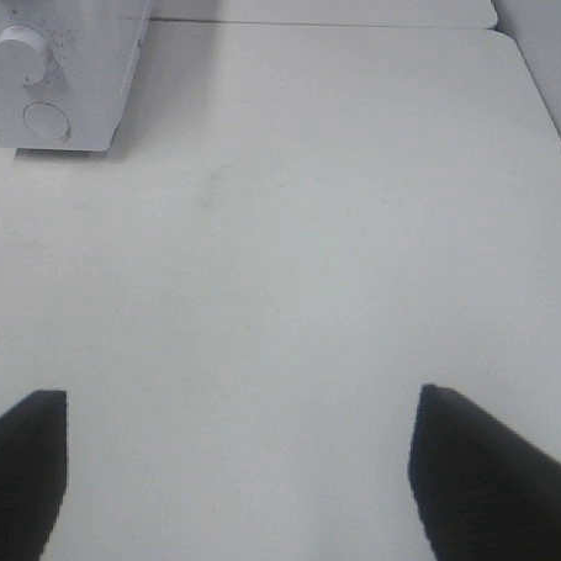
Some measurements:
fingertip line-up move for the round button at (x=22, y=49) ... 14.3cm to the left; 6.3cm up
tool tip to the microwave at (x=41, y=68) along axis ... 36.5cm
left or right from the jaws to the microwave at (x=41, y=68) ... Left
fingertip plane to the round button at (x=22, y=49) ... 35.7cm
